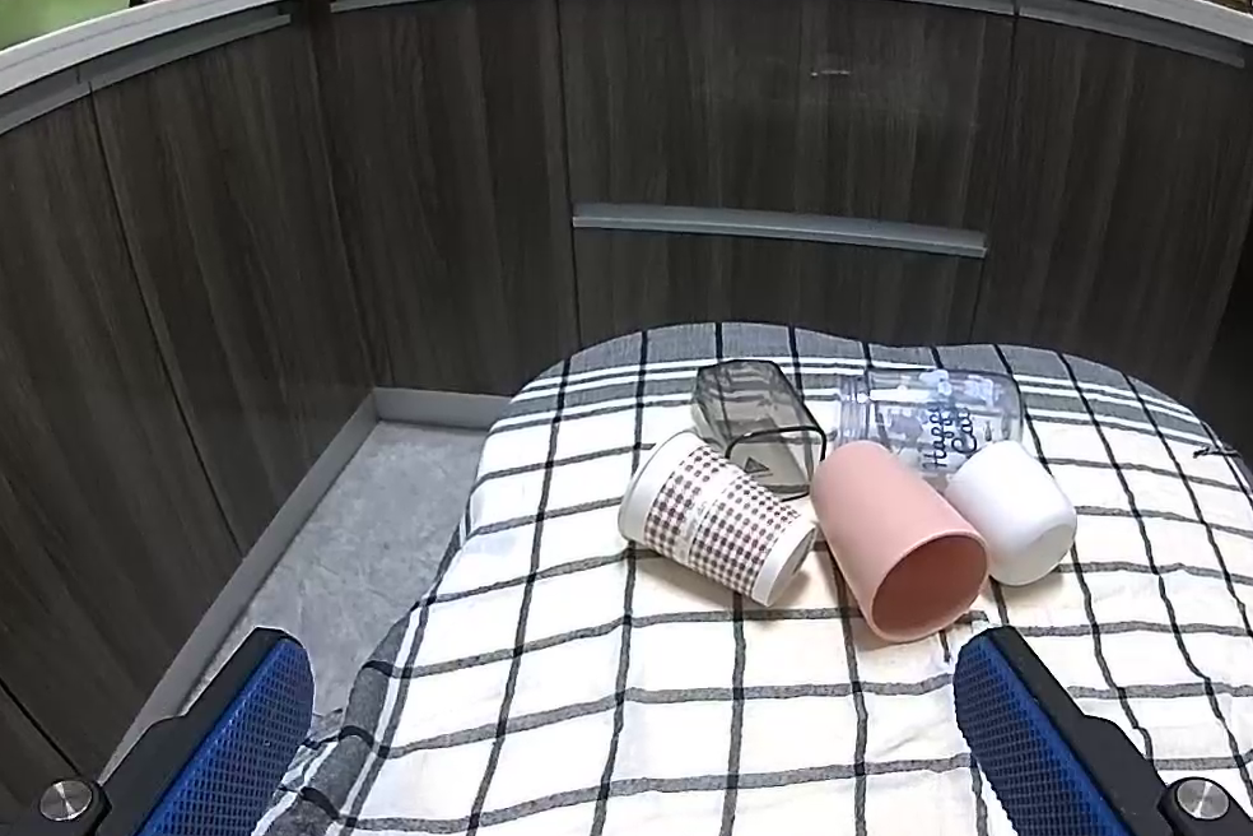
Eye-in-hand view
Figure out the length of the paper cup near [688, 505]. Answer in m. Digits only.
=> 0.099
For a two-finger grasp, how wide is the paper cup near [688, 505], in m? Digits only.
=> 0.059
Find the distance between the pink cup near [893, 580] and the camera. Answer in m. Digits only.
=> 0.398
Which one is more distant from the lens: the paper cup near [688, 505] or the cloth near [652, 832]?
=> paper cup
